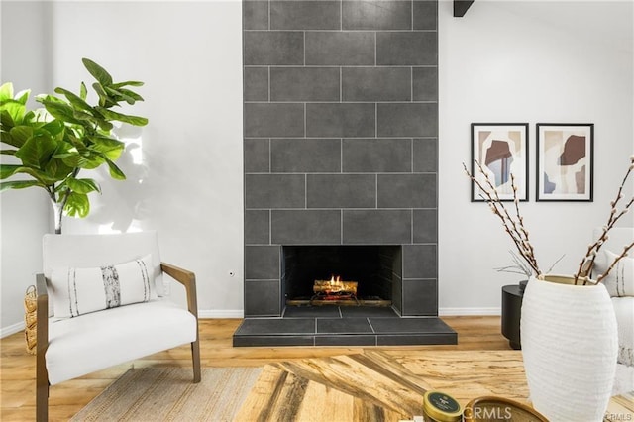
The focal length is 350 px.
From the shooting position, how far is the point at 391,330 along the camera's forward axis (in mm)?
2592

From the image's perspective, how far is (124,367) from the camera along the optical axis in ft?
7.27

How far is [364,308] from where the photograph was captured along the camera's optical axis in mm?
3061

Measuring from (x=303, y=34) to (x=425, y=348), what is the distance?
2.60m

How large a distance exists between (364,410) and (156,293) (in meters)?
1.71

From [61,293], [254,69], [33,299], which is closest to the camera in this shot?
[61,293]

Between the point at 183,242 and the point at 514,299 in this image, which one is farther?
the point at 183,242

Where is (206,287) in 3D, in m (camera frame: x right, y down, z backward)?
(-0.97, 0.68, -3.12)

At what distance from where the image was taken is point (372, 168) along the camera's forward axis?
2904 millimetres

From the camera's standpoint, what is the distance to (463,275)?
3152 millimetres

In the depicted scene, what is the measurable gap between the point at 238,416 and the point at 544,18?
3791 mm

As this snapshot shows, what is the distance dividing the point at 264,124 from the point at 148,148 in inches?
42.3

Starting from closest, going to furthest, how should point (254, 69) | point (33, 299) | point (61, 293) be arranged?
point (61, 293) < point (33, 299) < point (254, 69)

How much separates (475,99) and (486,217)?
1038mm

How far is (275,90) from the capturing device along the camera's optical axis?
2.89 metres

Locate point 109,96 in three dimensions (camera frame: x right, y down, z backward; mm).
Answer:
(-1452, -801, -2477)

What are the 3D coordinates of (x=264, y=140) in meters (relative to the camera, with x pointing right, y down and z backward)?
(-0.43, -0.58, -2.89)

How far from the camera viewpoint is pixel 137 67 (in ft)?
10.1

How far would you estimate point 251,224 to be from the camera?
9.54 feet

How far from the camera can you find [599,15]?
3.06 metres

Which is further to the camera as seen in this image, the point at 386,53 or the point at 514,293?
the point at 386,53

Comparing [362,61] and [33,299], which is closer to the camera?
[33,299]

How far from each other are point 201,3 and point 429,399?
3.39 meters
